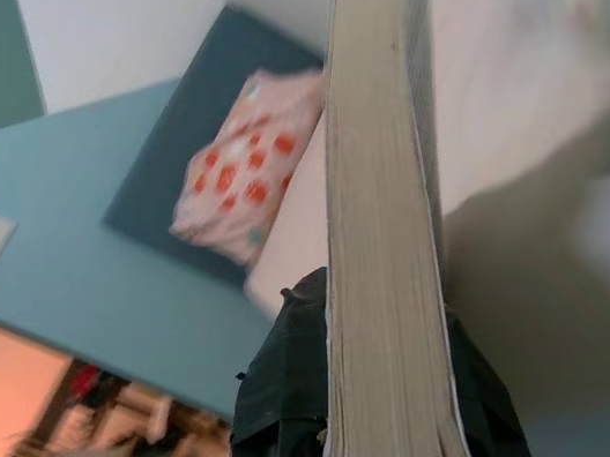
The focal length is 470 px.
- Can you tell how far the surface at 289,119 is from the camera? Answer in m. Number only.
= 1.291
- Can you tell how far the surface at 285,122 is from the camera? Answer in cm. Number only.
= 129.3
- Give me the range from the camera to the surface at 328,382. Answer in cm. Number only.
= 6.6
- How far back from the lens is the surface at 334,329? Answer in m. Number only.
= 0.065
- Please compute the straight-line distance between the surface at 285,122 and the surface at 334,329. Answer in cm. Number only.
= 126.7
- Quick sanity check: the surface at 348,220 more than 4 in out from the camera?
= No
